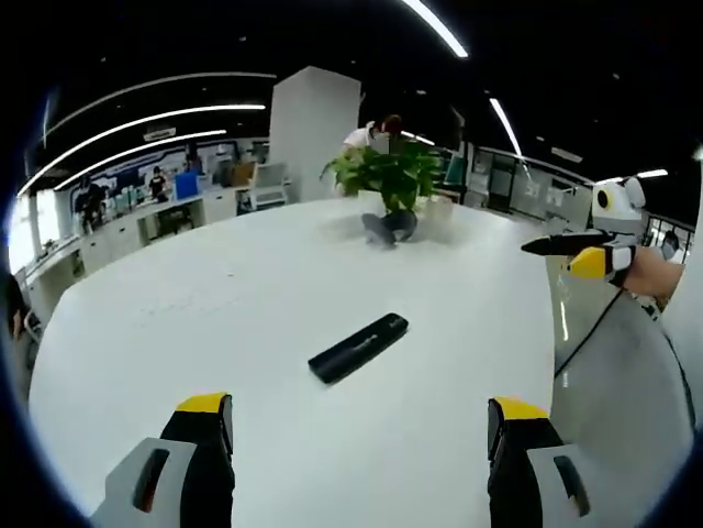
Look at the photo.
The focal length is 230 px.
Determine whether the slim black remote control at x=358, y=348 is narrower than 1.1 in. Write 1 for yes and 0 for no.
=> 0
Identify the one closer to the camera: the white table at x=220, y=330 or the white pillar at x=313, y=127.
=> the white table
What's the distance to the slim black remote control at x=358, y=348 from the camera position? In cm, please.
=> 28.0 cm
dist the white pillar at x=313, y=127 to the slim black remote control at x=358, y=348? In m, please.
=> 2.750 m
